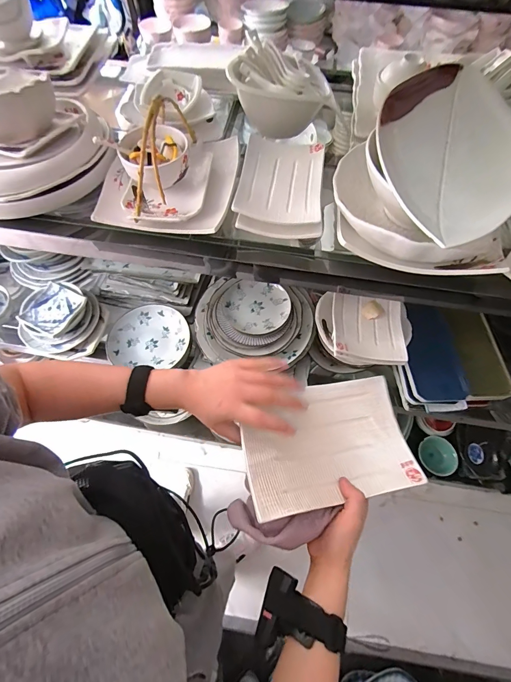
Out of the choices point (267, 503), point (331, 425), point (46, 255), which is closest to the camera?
point (267, 503)

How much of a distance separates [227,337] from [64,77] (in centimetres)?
67.5

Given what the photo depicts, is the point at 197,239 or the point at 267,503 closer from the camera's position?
the point at 267,503

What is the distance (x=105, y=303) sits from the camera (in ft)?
2.965

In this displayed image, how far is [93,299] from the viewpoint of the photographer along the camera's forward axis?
2.801 ft

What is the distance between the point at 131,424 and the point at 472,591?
56.70 inches

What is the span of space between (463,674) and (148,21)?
2952 millimetres

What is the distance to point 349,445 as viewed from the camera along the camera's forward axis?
411mm

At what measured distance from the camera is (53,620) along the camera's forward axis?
181mm

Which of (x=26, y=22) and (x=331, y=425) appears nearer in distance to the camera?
(x=331, y=425)

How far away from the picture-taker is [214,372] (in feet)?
1.268

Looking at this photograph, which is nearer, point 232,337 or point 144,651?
point 144,651

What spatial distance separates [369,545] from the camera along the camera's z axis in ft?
4.009

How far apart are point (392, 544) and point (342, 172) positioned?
133.4 cm

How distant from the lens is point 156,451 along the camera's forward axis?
1308 mm

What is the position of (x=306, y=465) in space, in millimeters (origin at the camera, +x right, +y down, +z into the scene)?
(62, 151, 380)

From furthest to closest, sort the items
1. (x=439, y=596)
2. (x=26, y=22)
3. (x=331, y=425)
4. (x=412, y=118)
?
(x=439, y=596)
(x=26, y=22)
(x=412, y=118)
(x=331, y=425)

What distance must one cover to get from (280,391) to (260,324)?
340 mm

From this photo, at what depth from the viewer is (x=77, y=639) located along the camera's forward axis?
18.9 cm

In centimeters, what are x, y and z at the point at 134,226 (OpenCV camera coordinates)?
(-21.1, -20.1, 55.1)

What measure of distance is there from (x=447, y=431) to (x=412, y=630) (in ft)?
2.297

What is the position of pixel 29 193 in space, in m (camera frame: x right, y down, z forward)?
(-0.382, -0.249, 0.532)

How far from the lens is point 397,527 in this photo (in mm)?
1251
